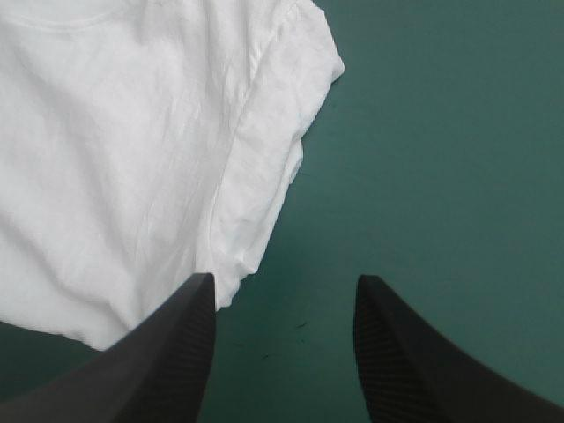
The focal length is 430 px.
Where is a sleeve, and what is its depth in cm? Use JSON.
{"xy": [298, 65], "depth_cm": 28.7}
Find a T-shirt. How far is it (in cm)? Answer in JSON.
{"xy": [155, 116], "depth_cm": 29.7}
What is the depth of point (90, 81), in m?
0.296
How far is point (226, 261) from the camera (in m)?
0.264
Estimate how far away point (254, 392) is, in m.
0.294
